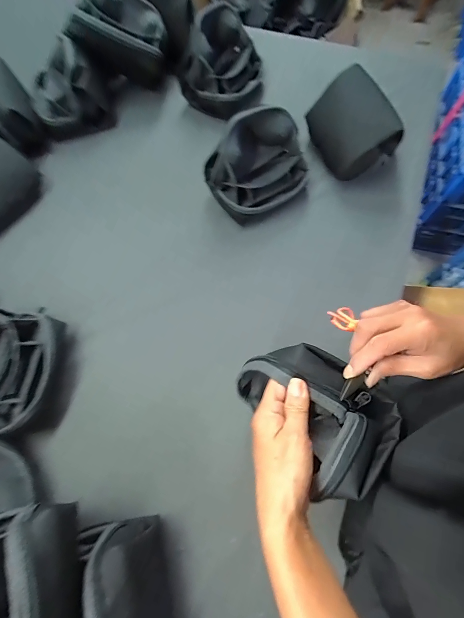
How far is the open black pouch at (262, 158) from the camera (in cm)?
50.2
